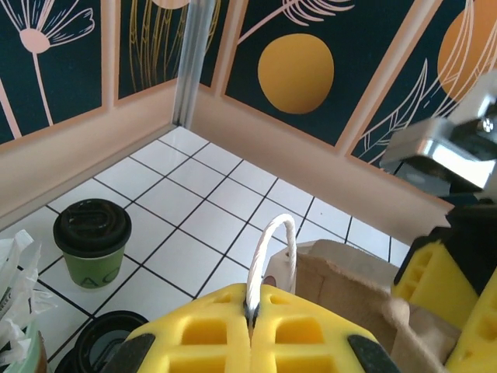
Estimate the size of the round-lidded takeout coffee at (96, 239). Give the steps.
Physical size ≈ 12.0 cm
Edge pixels: (79, 200), (114, 279)
Size in the image = √((114 - 79)² + (279 - 200)²) = 86 px
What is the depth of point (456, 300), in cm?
17.4
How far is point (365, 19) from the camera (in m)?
0.59
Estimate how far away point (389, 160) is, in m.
0.17
